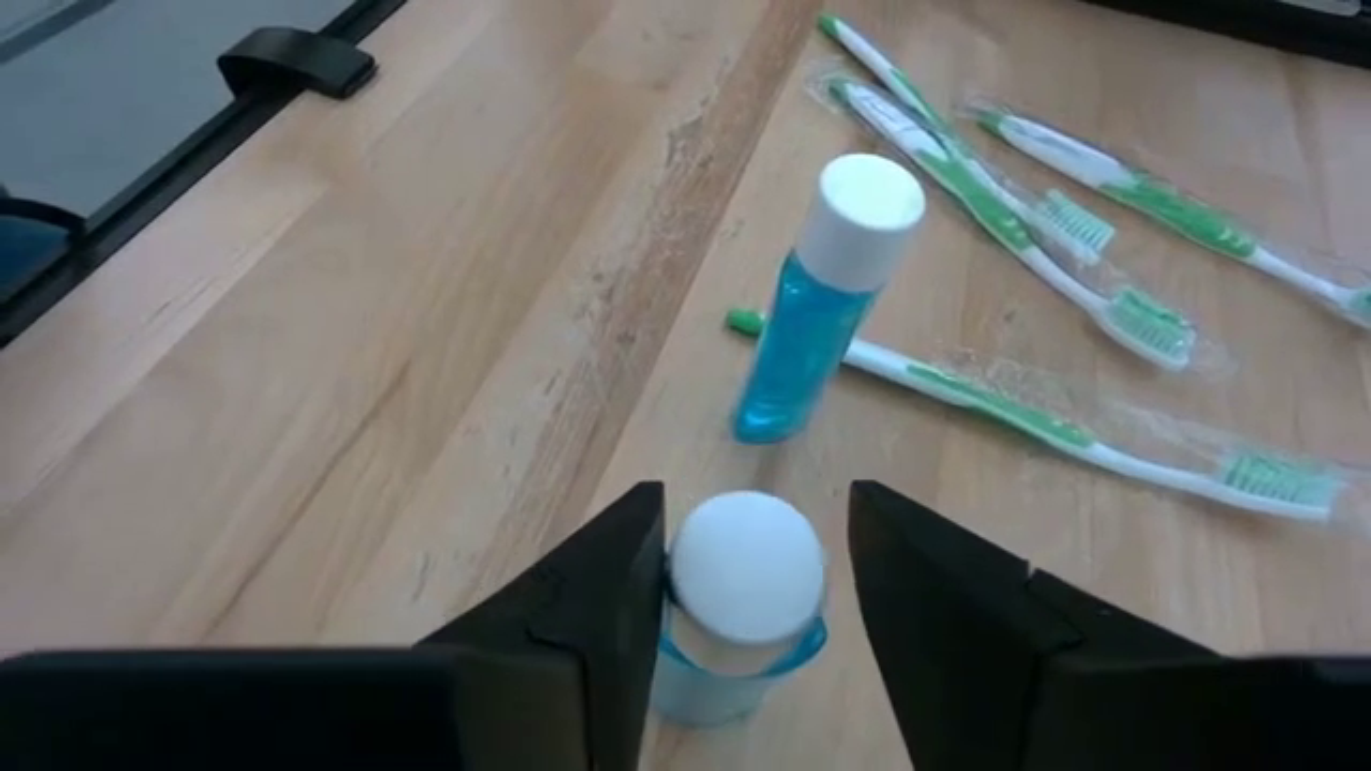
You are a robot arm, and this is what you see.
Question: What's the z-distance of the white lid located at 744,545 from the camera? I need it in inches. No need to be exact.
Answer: That's 4in.

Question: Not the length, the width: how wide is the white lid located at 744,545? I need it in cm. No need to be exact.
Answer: 2cm, roughly.

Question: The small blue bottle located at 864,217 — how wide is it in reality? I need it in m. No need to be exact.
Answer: Around 0.02m across.

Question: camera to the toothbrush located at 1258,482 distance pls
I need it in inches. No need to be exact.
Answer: Close to 8in.

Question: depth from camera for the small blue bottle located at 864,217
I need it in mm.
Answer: Looks like 139mm.

